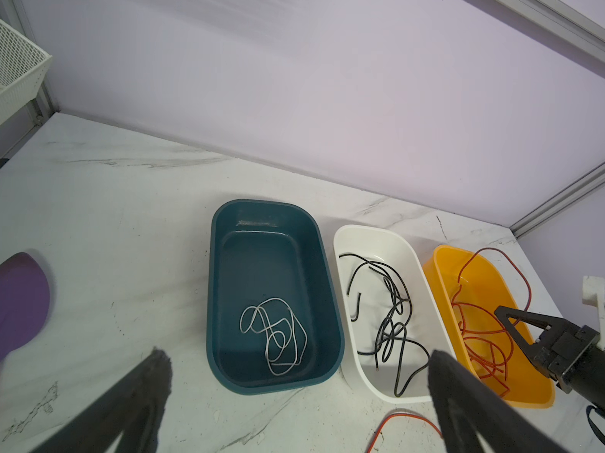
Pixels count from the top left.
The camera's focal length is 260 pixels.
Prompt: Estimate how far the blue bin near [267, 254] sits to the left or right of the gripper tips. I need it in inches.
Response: Left by 2.1 inches.

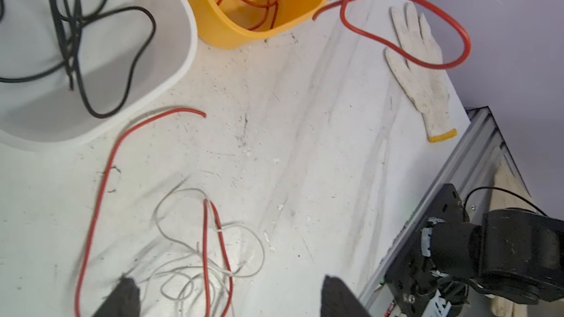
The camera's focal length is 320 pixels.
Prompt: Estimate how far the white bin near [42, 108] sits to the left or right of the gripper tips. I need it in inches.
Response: Left by 5.8 inches.

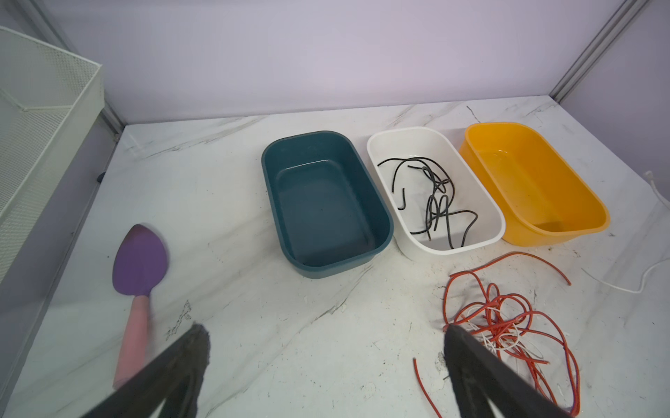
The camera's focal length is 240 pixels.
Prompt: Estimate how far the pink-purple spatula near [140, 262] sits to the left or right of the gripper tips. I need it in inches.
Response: Left by 10.8 inches.

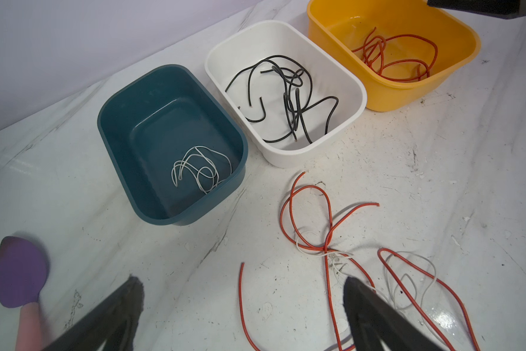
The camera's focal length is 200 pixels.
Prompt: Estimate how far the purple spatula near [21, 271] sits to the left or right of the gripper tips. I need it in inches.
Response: Left by 12.8 inches.

